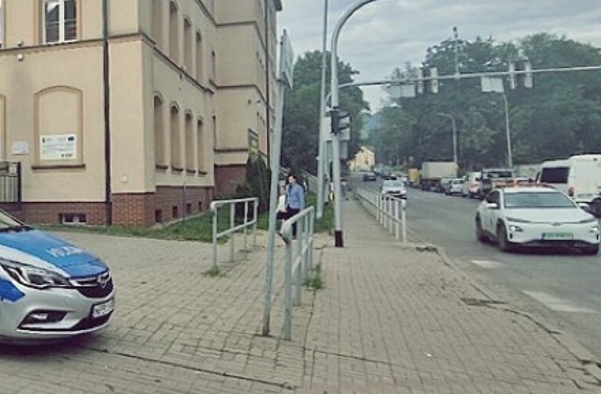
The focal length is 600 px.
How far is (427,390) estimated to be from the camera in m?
5.02

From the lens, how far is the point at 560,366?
594 centimetres

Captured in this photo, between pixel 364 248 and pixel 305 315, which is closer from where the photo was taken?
pixel 305 315

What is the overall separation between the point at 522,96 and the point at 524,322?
7611 cm

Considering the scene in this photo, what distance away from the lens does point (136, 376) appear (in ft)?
15.4

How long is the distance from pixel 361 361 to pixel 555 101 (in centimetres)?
6897

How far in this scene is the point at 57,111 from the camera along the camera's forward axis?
16.9 meters

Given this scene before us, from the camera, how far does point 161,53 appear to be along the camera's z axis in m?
18.8

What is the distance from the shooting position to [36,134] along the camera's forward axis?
1699 cm

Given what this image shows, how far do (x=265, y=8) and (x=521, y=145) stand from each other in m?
42.0

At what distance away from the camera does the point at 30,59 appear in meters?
17.1

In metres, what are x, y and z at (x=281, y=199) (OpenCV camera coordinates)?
(-0.49, 0.07, 14.13)

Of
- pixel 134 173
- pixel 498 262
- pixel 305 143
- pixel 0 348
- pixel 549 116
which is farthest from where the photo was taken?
pixel 549 116

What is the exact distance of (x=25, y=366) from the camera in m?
4.65

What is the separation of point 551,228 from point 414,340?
8.66 m

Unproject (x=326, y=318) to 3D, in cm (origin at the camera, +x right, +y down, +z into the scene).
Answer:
(29, 147, 735)

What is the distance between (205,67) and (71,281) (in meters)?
22.5

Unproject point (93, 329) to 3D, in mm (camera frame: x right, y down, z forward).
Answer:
(-1838, 1171, 5103)

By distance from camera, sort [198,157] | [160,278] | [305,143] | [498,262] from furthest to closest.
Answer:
[305,143] > [198,157] > [498,262] > [160,278]

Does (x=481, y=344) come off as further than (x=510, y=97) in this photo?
No

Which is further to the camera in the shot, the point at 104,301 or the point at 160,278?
the point at 160,278

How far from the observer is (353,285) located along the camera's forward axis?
9.74 meters

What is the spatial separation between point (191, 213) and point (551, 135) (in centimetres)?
5577
